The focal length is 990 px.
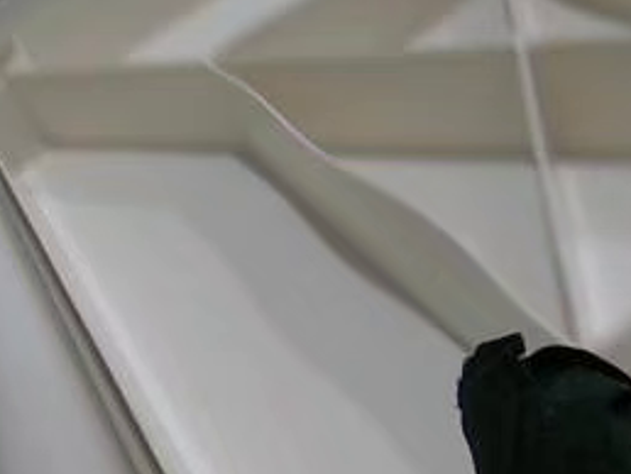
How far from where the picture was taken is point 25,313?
24.1 centimetres

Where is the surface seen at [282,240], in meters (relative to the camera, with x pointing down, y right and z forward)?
(0.001, -0.010, 0.266)

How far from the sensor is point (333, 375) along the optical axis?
0.725 ft

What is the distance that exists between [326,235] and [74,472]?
97 mm

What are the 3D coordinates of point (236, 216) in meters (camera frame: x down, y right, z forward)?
(-0.005, -0.023, 0.281)

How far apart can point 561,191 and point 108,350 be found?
109 millimetres

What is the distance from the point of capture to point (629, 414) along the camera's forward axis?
87 mm

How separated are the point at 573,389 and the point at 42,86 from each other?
28.4 centimetres

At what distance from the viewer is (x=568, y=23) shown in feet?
0.964

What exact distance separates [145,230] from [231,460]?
0.099m

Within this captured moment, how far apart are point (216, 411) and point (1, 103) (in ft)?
0.606

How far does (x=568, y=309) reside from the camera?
0.669 ft

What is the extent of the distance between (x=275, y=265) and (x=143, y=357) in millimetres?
42

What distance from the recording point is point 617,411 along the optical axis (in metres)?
0.088

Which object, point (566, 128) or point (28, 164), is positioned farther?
point (28, 164)

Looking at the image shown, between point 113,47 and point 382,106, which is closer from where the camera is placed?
point 382,106

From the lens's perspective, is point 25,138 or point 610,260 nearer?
point 610,260

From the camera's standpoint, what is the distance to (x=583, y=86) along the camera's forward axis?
234 mm

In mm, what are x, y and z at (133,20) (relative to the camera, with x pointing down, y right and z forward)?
(-84, -72, 388)

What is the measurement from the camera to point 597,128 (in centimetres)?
23.5

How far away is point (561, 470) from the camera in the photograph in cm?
8.6
